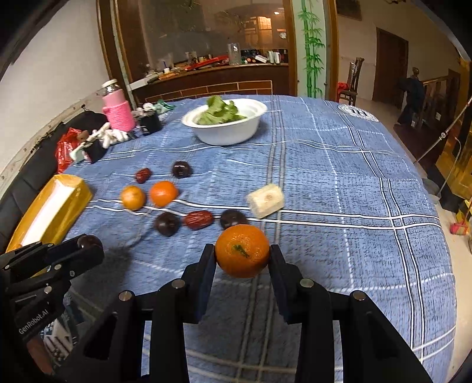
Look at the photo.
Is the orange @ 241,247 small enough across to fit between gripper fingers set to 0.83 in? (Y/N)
N
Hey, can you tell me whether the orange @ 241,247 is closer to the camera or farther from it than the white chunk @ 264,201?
Closer
